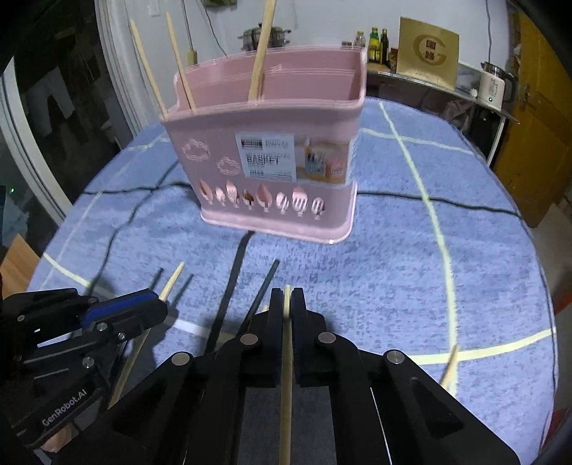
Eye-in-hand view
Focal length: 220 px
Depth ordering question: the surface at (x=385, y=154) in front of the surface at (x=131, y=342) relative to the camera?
no
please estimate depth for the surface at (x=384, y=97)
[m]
about 1.022 m
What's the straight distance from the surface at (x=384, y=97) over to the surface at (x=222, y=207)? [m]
about 1.347 m
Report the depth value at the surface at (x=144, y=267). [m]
about 0.176 m
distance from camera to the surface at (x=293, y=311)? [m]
about 0.096 m
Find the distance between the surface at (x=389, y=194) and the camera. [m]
about 0.200 m
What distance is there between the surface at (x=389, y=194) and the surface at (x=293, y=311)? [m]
about 0.165 m
